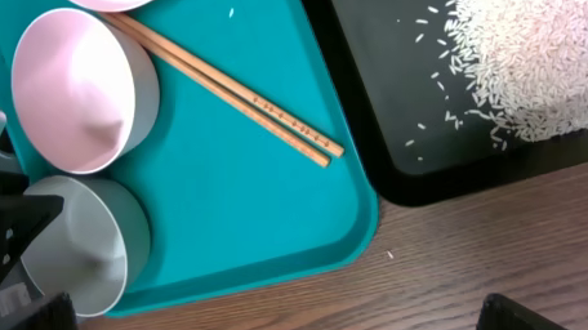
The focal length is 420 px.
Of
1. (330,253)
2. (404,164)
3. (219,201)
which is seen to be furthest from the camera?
(219,201)

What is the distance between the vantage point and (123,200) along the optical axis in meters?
0.33

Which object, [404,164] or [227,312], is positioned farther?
[227,312]

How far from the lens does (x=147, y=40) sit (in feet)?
1.04

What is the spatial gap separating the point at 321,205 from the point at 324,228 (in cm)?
1.7

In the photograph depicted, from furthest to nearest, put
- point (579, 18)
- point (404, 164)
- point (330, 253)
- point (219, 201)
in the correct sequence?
point (219, 201) → point (330, 253) → point (404, 164) → point (579, 18)

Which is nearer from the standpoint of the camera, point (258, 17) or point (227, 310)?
point (258, 17)

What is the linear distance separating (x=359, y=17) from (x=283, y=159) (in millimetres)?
109

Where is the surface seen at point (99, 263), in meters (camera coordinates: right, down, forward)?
(-0.178, 0.090, 0.375)

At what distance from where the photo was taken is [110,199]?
1.025ft

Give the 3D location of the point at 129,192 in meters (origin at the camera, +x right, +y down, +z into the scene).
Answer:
(-0.137, 0.023, 0.342)

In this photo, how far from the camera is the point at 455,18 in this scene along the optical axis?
25.0 cm

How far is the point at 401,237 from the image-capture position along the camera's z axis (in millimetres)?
290

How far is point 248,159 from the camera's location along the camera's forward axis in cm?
31.3

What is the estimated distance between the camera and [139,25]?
1.039 ft

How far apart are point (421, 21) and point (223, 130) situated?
6.12 inches

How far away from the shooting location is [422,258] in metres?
0.29

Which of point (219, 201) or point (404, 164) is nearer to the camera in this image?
point (404, 164)

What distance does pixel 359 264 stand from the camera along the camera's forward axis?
30.4cm

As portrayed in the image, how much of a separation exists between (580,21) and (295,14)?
0.533ft

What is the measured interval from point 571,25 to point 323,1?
14.1 cm

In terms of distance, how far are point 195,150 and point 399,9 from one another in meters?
0.18

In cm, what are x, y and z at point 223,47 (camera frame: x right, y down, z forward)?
(-5.1, -8.6, 30.2)
